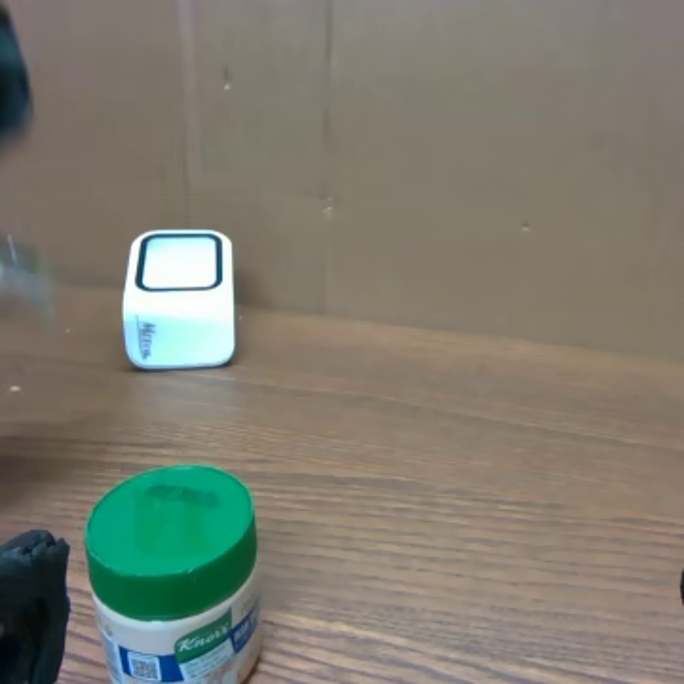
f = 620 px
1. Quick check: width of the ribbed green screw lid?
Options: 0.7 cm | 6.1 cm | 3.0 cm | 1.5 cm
6.1 cm
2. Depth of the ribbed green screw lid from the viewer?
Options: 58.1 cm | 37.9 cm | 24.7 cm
24.7 cm
